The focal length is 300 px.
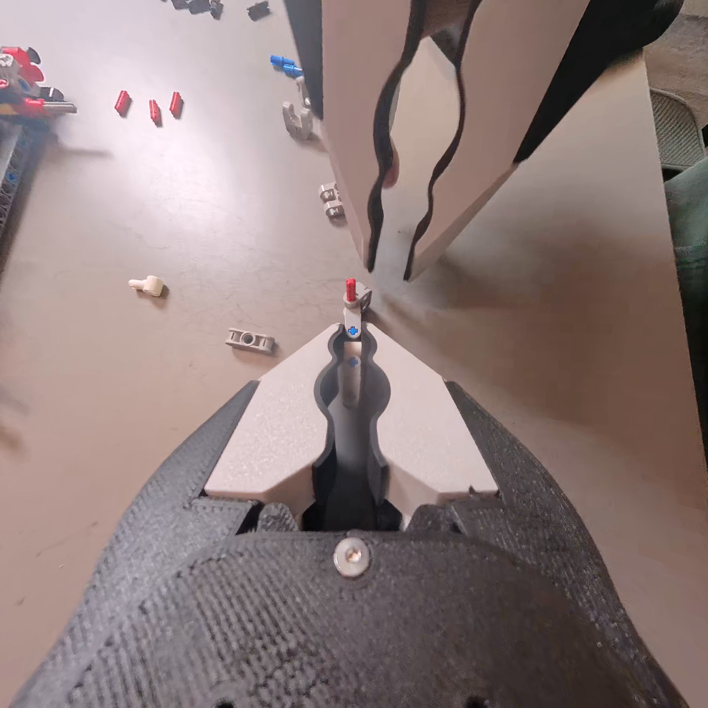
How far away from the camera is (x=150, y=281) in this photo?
15.2 cm

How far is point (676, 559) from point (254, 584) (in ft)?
0.616

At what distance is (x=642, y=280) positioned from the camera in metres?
0.168

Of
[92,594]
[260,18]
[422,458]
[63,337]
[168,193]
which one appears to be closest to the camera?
[92,594]

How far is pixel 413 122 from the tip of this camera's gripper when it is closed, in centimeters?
14.8

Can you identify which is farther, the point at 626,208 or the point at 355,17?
the point at 626,208

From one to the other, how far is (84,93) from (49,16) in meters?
0.082

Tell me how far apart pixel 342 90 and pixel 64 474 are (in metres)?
0.191

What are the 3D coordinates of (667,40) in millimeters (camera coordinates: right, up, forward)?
(1435, 1437, 1359)

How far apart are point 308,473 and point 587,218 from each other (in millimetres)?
216

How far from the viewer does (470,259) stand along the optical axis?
0.555 feet

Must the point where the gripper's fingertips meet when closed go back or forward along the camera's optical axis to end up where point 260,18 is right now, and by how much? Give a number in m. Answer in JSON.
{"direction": "forward", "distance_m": 0.063}

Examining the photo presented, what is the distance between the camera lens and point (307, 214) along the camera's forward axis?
174mm

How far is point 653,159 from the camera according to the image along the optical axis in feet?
0.627

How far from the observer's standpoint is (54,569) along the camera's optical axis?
124 millimetres

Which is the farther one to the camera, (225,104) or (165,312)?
(225,104)

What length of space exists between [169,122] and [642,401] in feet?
1.038

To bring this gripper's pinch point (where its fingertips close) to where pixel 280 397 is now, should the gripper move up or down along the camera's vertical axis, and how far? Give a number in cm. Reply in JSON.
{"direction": "down", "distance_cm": 2.8}

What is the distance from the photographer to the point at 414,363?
10.5 cm

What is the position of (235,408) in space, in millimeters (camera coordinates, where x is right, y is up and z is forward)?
(-34, -16, 85)

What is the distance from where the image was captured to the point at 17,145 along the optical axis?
0.552ft

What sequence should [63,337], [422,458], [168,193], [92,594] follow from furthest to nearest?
[168,193]
[63,337]
[422,458]
[92,594]

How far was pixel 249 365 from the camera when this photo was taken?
15.0 cm

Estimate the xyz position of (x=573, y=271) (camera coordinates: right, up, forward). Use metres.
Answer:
(0.125, 0.047, 0.169)

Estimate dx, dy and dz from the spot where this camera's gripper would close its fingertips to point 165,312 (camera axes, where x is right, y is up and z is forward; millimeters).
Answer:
(-99, 7, 3)

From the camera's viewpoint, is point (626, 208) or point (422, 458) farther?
point (626, 208)

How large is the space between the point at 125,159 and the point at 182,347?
12.9 cm
